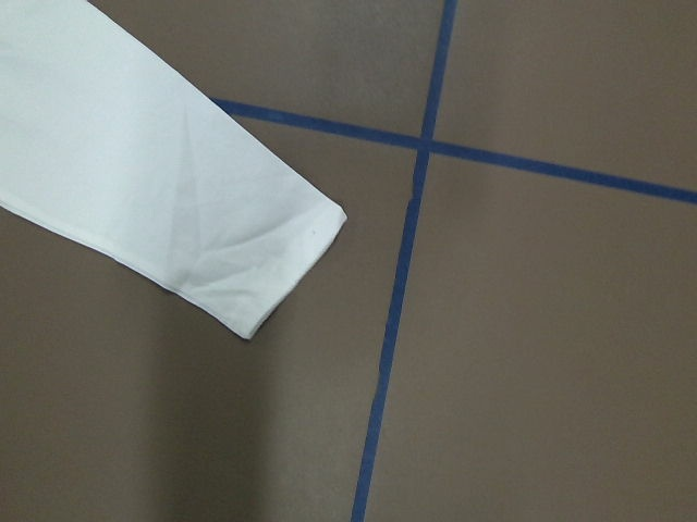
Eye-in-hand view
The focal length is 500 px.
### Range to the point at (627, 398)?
roughly 40.0 cm

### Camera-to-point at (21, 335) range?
roughly 38.3 cm

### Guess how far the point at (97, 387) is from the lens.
roughly 38.5 cm

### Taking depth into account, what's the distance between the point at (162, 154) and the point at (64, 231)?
roughly 9.5 cm

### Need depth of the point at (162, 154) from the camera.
roughly 39.0 cm

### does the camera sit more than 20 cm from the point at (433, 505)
yep

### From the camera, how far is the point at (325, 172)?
roughly 39.6 cm

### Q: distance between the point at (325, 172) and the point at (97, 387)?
roughly 24.1 cm

